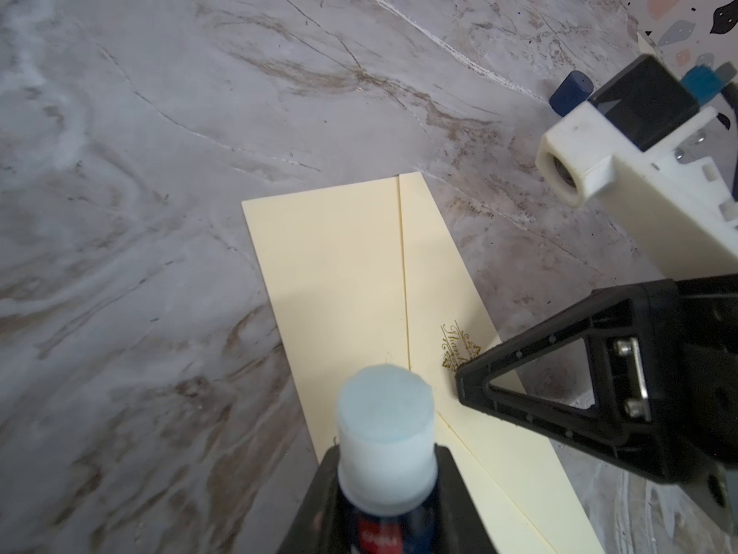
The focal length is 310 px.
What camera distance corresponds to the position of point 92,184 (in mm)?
154

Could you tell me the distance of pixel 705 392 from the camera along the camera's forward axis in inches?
3.45

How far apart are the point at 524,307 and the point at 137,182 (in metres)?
0.21

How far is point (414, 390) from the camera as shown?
71mm

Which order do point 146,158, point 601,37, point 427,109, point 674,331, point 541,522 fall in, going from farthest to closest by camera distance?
point 601,37 > point 427,109 > point 146,158 > point 541,522 > point 674,331

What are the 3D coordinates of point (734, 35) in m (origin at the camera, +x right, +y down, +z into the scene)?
(0.479, -0.295, 0.384)

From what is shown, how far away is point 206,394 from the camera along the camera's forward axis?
0.423ft

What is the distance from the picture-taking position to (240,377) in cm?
13.4

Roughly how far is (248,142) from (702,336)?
0.721 feet

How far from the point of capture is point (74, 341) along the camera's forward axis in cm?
12.7

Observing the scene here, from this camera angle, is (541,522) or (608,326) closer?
(608,326)

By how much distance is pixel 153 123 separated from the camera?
0.17 metres

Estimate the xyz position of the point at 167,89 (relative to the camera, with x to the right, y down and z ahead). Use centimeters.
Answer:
(-11.0, -9.6, 18.5)

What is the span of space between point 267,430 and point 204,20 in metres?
0.24

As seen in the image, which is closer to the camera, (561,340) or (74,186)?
(561,340)

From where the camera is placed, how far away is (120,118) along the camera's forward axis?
171 millimetres

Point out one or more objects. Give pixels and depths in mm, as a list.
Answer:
- blue glue stick (387,430): 63 mm
- dark blue cap (571,92): 262 mm
